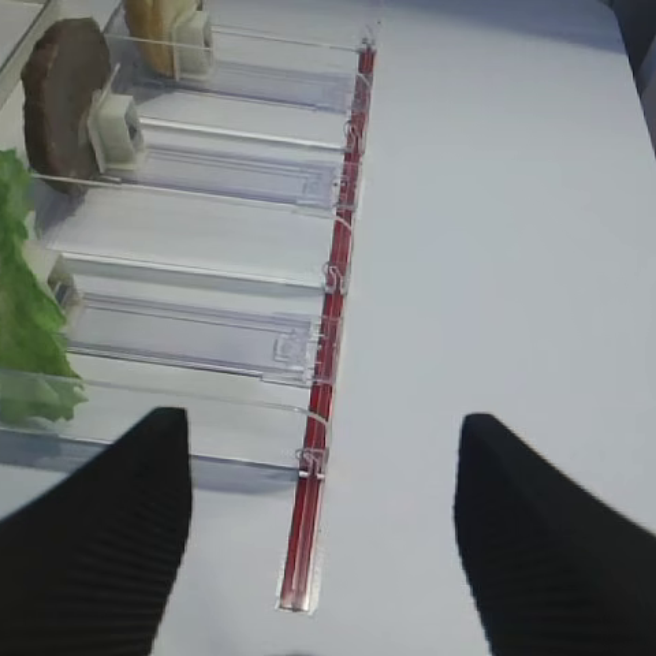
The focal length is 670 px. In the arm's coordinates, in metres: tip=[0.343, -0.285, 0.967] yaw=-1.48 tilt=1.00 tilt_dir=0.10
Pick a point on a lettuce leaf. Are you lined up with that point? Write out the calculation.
Lettuce leaf: pixel (23, 335)
Going straight down, the gripper lands at: (332, 625)
Gap right in the picture: about -0.120 m
Gap up in the picture: about 0.092 m
Picture right, in the arm's axes = (cos(yaw), sin(yaw)) = (cos(-1.48), sin(-1.48)) = (0.091, -0.996)
Picture up, in the arm's axes = (-sin(yaw), cos(yaw)) = (0.996, 0.091)
Move = gap right * picture right + gap up * picture up = -0.120 * (0.091, -0.996) + 0.092 * (0.996, 0.091) = (0.081, 0.128) m
New position = tip + move = (0.343, -0.285) + (0.081, 0.128) = (0.424, -0.157) m
Distance to move = sqrt(0.081^2 + 0.128^2) = 0.151 m
Lined up (within 0.02 m)? 0.151 >= 0.02, so no
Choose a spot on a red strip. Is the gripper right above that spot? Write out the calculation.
Red strip: pixel (306, 511)
Going straight down, the gripper lands at: (332, 625)
Gap right in the picture: about -0.011 m
Gap up in the picture: about 0.044 m
Picture right, in the arm's axes = (cos(yaw), sin(yaw)) = (cos(-1.48), sin(-1.48)) = (0.091, -0.996)
Picture up, in the arm's axes = (-sin(yaw), cos(yaw)) = (0.996, 0.091)
Move = gap right * picture right + gap up * picture up = -0.011 * (0.091, -0.996) + 0.044 * (0.996, 0.091) = (0.043, 0.015) m
New position = tip + move = (0.343, -0.285) + (0.043, 0.015) = (0.386, -0.270) m
Distance to move = sqrt(0.043^2 + 0.015^2) = 0.046 m
Lined up (within 0.02 m)? 0.046 >= 0.02, so no
